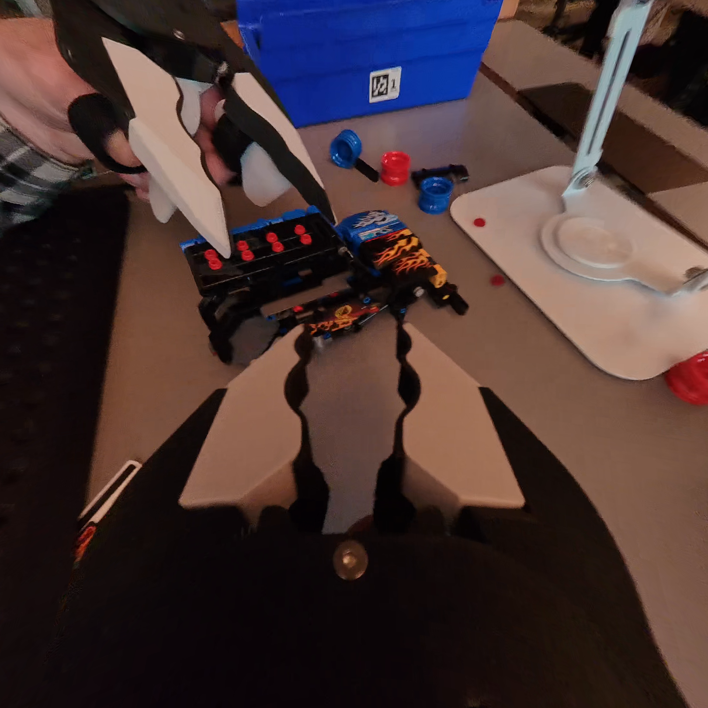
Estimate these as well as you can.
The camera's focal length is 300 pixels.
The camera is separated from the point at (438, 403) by 3.4 in.
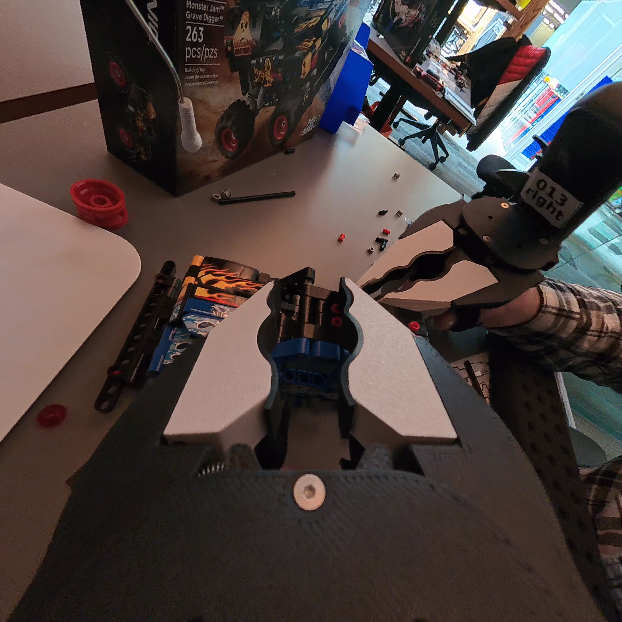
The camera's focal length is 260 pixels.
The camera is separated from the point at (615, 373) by 11.7 in.
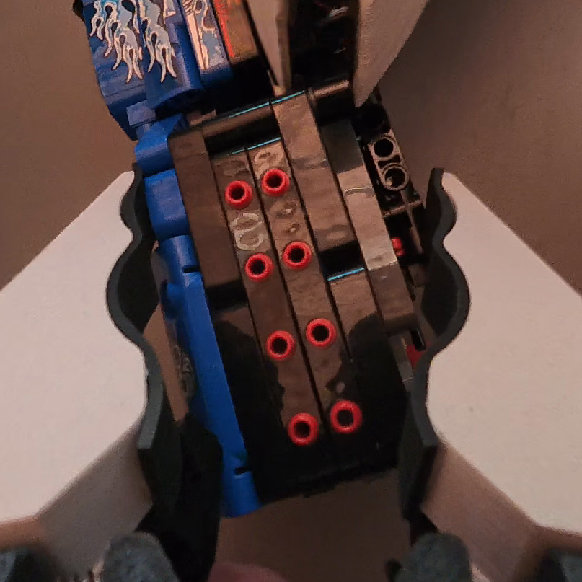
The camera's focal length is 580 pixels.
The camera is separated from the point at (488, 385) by 3.1 in.
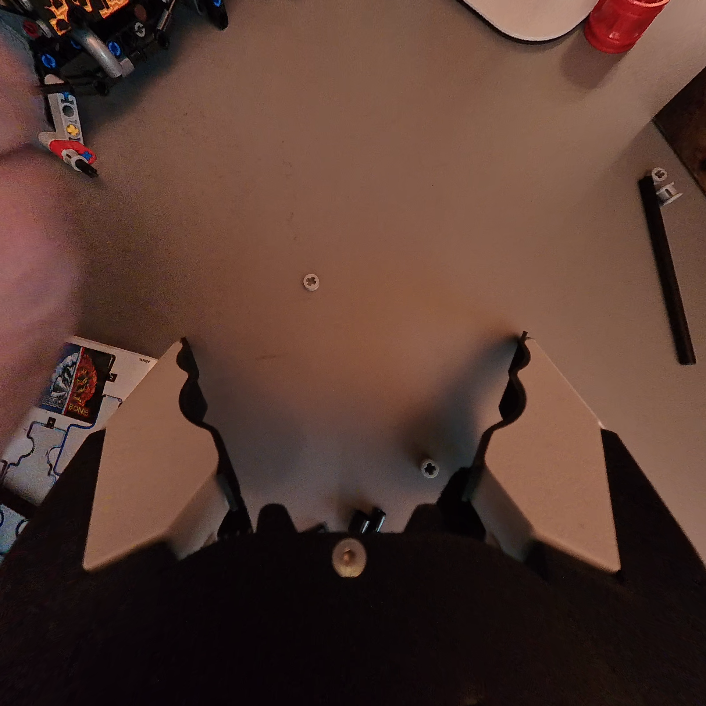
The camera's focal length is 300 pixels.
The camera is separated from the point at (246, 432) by 5.3 in.
